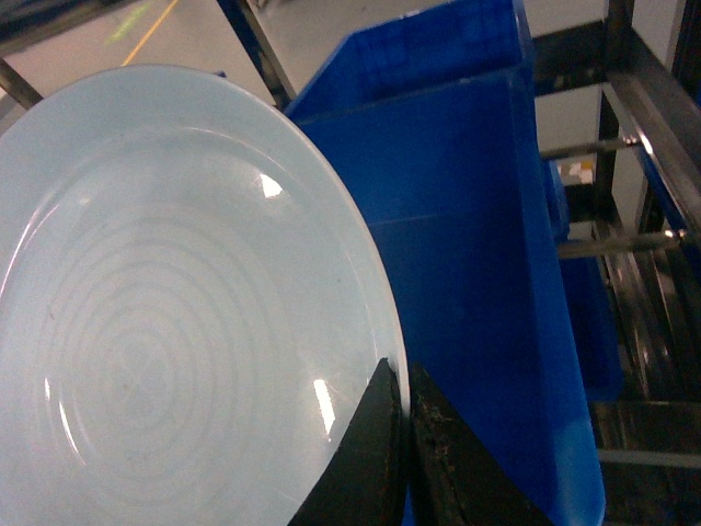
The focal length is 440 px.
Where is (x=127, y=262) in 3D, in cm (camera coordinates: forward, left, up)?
(14.1, 7.4, 0.3)

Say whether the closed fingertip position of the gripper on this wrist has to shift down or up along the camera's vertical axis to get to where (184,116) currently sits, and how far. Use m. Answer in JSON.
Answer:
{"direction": "up", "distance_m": 0.067}

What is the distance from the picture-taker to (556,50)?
79.3cm

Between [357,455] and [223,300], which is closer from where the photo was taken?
[357,455]

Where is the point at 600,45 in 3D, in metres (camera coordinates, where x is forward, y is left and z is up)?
(0.774, -0.432, 0.405)

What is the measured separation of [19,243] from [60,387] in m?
0.050

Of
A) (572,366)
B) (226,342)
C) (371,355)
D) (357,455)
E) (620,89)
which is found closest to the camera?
(357,455)

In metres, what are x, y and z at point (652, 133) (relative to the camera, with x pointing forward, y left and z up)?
(0.601, -0.407, 0.193)

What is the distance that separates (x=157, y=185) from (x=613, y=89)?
2.683 ft

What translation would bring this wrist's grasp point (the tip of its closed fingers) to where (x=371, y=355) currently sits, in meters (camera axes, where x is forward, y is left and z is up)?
(0.001, 0.006, 0.004)

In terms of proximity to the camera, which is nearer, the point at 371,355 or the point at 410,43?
the point at 371,355

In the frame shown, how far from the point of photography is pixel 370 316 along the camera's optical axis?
0.314ft

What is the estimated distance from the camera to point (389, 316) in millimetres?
91

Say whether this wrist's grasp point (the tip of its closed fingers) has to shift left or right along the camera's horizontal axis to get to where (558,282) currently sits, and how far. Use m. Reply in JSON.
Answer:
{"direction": "right", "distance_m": 0.095}

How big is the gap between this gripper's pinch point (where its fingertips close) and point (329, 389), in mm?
17

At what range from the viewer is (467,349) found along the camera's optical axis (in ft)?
1.408

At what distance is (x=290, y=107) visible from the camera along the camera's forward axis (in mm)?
610

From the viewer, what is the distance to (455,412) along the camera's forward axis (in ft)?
0.261

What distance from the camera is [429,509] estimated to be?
0.073 meters

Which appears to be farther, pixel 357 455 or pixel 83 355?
pixel 83 355

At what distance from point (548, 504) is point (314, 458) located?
120 millimetres

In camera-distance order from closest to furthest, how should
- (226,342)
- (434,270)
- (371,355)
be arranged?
(371,355) < (226,342) < (434,270)

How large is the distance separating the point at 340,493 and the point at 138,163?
119mm

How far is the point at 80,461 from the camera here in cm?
14.0

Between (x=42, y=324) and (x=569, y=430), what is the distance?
19.8 centimetres

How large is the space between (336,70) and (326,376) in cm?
77.8

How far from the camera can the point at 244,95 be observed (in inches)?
3.91
